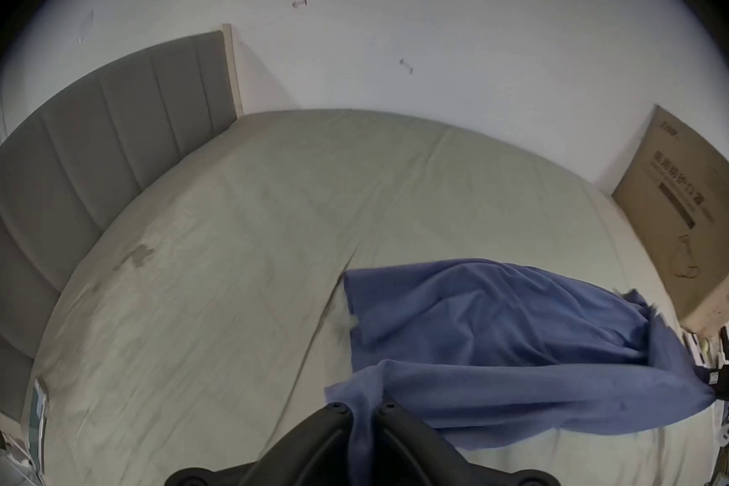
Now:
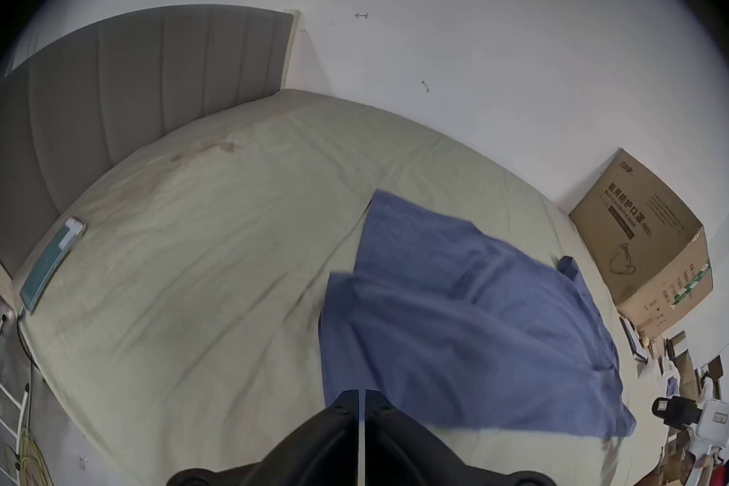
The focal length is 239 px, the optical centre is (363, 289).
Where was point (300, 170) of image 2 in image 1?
[209, 287]
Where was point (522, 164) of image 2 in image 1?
[550, 143]
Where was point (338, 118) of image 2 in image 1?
[292, 144]
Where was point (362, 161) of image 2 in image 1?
[308, 228]
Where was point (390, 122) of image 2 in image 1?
[368, 126]
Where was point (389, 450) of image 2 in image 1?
on the gripper
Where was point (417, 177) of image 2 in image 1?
[404, 231]
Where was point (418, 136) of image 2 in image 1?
[409, 137]
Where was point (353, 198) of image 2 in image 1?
[279, 338]
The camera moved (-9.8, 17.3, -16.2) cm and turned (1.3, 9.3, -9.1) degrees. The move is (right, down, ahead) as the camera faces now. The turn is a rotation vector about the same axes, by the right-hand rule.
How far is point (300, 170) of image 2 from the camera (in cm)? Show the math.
Same point in image 1: (209, 287)
Lens distortion: too large to triangulate
Depth by eye ≈ 36.2 cm
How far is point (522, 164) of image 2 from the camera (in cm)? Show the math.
Same point in image 1: (550, 143)
Lens distortion: too large to triangulate
Depth by eye ≈ 82.1 cm
